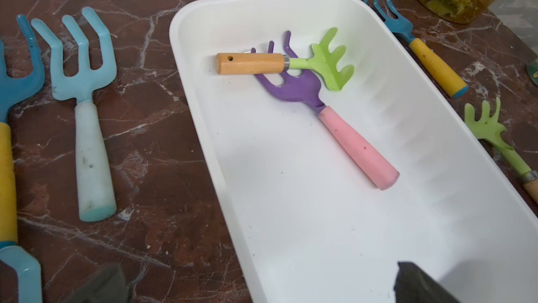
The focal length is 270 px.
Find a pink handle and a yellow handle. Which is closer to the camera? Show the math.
Pink handle: at (383, 174), depth ≈ 27.6 cm
Yellow handle: at (445, 76), depth ≈ 39.4 cm
Compare the depths: 27.6 < 39.4
Answer: pink handle
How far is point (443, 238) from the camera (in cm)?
28.1
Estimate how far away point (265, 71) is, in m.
0.320
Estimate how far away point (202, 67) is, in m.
0.313
